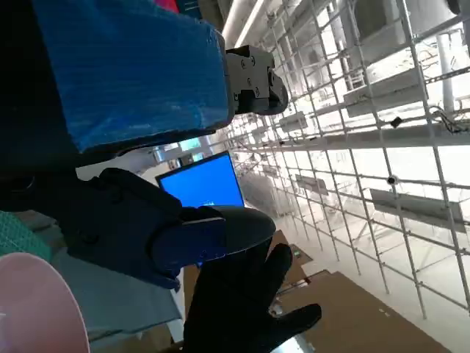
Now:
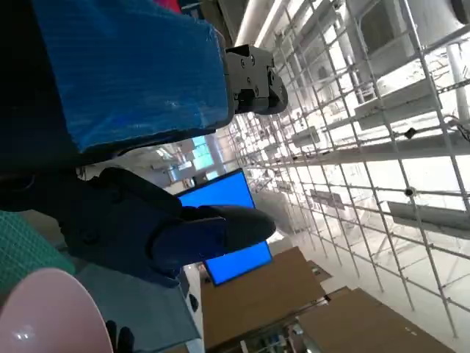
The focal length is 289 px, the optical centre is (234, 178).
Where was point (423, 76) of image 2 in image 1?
[412, 66]
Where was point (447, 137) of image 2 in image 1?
[431, 127]
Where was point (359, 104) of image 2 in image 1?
[348, 90]
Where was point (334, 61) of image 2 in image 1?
[325, 45]
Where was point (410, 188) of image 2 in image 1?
[393, 176]
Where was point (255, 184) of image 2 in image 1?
[241, 168]
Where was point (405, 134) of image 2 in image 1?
[391, 123]
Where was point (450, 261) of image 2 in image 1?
[425, 247]
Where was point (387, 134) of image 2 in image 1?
[373, 122]
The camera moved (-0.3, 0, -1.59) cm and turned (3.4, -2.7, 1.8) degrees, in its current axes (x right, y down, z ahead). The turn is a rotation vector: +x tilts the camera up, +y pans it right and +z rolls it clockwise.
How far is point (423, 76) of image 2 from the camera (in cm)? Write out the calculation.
Match in image 1: (412, 66)
Lens distortion: small
With the camera's turn undone = (412, 66) rotated by (-3.4, 2.7, -1.8) degrees = (424, 77)
Shift in x = 424 - 423 = 1 px, too small to triangulate
Depth ≈ 272.9 cm
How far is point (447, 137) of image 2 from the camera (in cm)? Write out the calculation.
Match in image 1: (431, 127)
Lens distortion: small
With the camera's turn undone = (431, 127) rotated by (-3.4, 2.7, -1.8) degrees = (448, 137)
Shift in x = 448 - 447 = 1 px, too small to triangulate
Depth ≈ 263.3 cm
